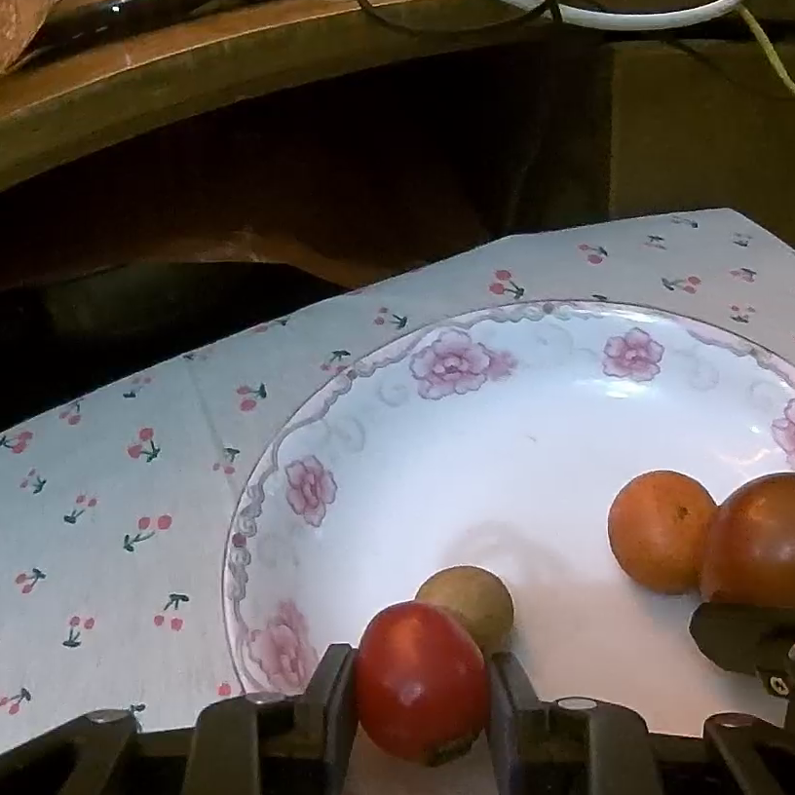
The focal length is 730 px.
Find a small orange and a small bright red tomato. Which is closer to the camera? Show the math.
Small orange: pixel (660, 518), depth ≈ 17.3 cm
Small bright red tomato: pixel (421, 681), depth ≈ 13.5 cm
Depths: 13.5 < 17.3
Answer: small bright red tomato
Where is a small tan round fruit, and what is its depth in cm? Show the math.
Position in the image: (465, 588)
Opposite edges: (437, 572), (509, 631)
Apparent span = √((509 - 437)² + (631 - 572)²) = 93 px
True span ≈ 2.2 cm
Distance = focal length · true span / apparent span = 730 · 2.2 / 93 = 17.3 cm
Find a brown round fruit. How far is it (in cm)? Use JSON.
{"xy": [784, 545], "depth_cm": 14.4}
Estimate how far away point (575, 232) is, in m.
0.30
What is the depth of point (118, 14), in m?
0.26
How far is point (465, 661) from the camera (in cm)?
13.8
